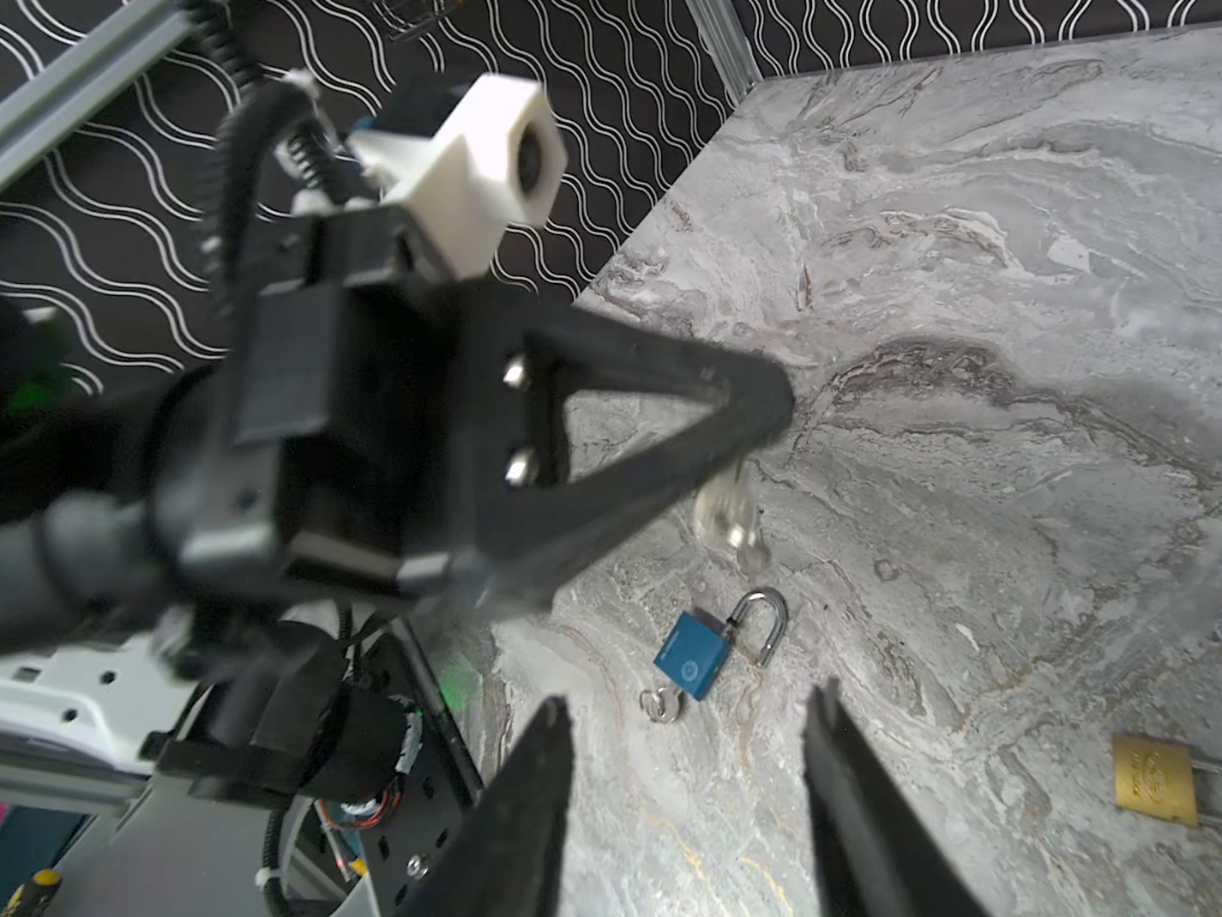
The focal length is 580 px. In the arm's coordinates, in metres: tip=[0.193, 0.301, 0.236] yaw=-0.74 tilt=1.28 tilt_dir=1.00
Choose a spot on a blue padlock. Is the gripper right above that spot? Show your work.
Blue padlock: pixel (695, 651)
Going straight down, the gripper lands at: (945, 881)
Gap right in the image ≈ -0.108 m
Gap up in the image ≈ 0.105 m
Image right, in the arm's axes = (cos(yaw), sin(yaw)) = (cos(-0.74), sin(-0.74)) = (0.738, -0.674)
Image up, in the arm's axes = (-sin(yaw), cos(yaw)) = (0.674, 0.738)
Move = gap right · image right + gap up · image up = -0.108 · (0.738, -0.674) + 0.105 · (0.674, 0.738) = (-0.009, 0.150) m
Target = tip + move = (0.193, 0.301) + (-0.009, 0.150) = (0.184, 0.451) m
Distance to move = √((-0.009)² + 0.150²) = 0.150 m
Lined up (within 0.02 m)? 0.150 ≥ 0.02, so no
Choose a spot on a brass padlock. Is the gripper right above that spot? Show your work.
Brass padlock: pixel (1158, 769)
Going straight down, the gripper lands at: (945, 881)
Gap right in the image ≈ 0.088 m
Gap up in the image ≈ 0.025 m
Image right, in the arm's axes = (cos(yaw), sin(yaw)) = (cos(-0.74), sin(-0.74)) = (0.738, -0.674)
Image up, in the arm's axes = (-sin(yaw), cos(yaw)) = (0.674, 0.738)
Move = gap right · image right + gap up · image up = 0.088 · (0.738, -0.674) + 0.025 · (0.674, 0.738) = (0.082, -0.041) m
Target = tip + move = (0.193, 0.301) + (0.082, -0.041) = (0.275, 0.260) m
Distance to move = √(0.082² + (-0.041)²) = 0.092 m
Lined up (within 0.02 m)? 0.092 ≥ 0.02, so no
